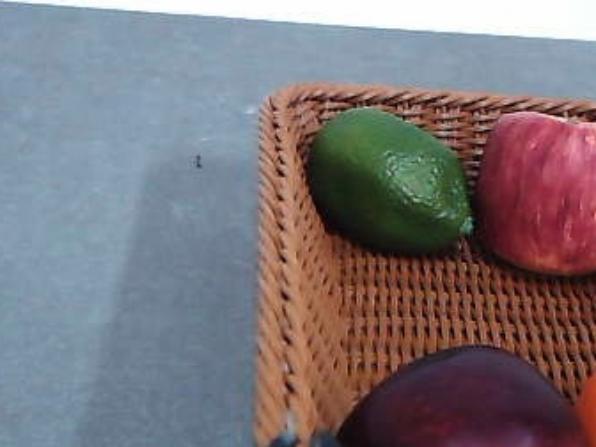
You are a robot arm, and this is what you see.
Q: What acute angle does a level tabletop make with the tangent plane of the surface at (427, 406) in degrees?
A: approx. 25°
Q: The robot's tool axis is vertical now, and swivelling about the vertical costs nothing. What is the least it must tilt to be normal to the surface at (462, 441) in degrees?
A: approx. 25°
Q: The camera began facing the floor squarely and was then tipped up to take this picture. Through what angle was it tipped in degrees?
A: approx. 60°
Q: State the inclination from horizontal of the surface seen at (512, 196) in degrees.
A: approx. 82°
